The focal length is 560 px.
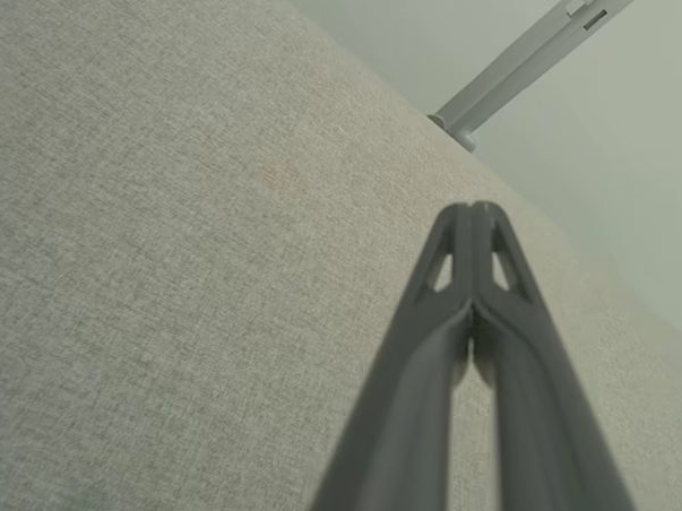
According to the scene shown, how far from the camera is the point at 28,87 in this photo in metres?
0.226

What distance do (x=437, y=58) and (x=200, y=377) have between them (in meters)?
0.611

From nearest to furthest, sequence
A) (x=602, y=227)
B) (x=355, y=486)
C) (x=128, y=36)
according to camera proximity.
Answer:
(x=355, y=486), (x=128, y=36), (x=602, y=227)

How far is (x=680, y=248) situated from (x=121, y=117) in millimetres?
924

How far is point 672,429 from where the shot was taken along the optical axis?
0.412 m

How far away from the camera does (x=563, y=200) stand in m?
0.849

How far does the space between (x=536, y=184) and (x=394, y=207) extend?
589 mm

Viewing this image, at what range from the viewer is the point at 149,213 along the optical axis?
0.229 meters

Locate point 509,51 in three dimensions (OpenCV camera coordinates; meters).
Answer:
(0.221, -0.271, 0.689)

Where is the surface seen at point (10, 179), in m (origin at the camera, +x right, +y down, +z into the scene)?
(-0.109, -0.026, 0.206)

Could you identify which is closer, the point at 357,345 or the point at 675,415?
the point at 357,345

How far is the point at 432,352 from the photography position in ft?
0.248

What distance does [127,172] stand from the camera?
0.233 m

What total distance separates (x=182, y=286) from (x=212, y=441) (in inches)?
2.22

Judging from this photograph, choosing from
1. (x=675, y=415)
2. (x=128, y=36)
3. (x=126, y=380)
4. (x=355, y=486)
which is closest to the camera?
(x=355, y=486)

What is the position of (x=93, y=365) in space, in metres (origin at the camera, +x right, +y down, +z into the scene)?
(-0.075, 0.033, 0.193)

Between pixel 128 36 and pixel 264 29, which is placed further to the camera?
pixel 264 29

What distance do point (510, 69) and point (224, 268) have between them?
23.75 inches

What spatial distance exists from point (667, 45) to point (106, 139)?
703mm

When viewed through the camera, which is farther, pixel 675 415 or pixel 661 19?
pixel 661 19

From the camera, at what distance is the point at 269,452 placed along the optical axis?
8.37 inches

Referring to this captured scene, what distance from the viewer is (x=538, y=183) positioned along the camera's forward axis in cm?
83.6

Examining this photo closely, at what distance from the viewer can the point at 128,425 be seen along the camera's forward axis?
192mm
